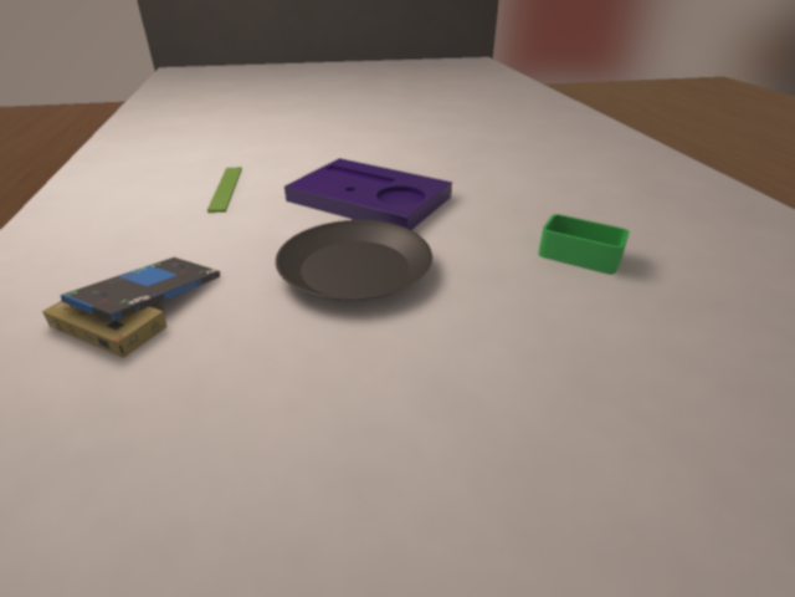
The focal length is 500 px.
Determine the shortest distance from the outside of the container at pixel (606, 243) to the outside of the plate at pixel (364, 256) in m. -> 0.102
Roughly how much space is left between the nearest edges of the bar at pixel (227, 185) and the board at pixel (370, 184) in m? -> 0.061
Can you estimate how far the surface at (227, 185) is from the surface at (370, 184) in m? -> 0.172
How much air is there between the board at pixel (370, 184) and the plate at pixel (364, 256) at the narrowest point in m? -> 0.013
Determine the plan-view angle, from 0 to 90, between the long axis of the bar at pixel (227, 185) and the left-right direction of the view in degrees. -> 83
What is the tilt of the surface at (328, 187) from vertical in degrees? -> 90
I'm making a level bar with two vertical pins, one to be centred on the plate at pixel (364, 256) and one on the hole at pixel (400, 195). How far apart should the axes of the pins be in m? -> 0.125
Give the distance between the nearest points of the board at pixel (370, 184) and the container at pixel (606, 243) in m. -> 0.123
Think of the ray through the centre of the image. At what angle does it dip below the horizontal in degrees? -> 35
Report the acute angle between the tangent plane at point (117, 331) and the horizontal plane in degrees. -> 0
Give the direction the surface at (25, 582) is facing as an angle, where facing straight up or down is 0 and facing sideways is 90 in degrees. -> 0
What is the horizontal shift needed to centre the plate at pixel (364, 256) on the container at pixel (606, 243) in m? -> 0.207
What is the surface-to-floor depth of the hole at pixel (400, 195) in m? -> 0.006
